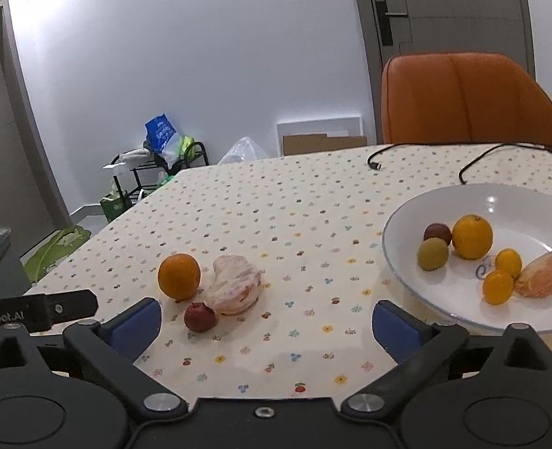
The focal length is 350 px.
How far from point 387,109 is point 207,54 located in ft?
4.913

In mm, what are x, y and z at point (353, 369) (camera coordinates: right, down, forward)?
(52, 95, 212)

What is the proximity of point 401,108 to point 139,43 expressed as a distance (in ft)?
6.144

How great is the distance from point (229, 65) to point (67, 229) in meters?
1.894

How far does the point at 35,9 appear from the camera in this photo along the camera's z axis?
1873 millimetres

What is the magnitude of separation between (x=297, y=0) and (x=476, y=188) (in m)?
1.620

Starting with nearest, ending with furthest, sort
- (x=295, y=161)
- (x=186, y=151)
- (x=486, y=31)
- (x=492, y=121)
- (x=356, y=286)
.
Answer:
1. (x=356, y=286)
2. (x=295, y=161)
3. (x=492, y=121)
4. (x=486, y=31)
5. (x=186, y=151)

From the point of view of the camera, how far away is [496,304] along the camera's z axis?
221 mm

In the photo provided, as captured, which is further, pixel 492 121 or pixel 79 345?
pixel 492 121

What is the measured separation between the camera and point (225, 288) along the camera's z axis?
0.292 metres

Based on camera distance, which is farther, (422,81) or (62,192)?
(62,192)

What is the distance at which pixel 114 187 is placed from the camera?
218.8 centimetres

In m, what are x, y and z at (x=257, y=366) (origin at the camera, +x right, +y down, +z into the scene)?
(-0.012, 0.100, 0.231)

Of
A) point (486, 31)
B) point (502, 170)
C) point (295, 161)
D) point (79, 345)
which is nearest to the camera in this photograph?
point (79, 345)

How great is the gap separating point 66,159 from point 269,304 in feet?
9.402

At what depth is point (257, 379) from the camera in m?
0.221

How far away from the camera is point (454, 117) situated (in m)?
0.660

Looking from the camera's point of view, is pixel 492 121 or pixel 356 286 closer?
pixel 356 286

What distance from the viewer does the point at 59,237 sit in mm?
2425

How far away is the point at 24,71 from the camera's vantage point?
2008 mm

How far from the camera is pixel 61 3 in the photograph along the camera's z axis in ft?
5.950

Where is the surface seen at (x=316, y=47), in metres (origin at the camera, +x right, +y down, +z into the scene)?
(0.213, -0.900, 1.605)

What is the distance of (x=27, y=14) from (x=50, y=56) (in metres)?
0.503
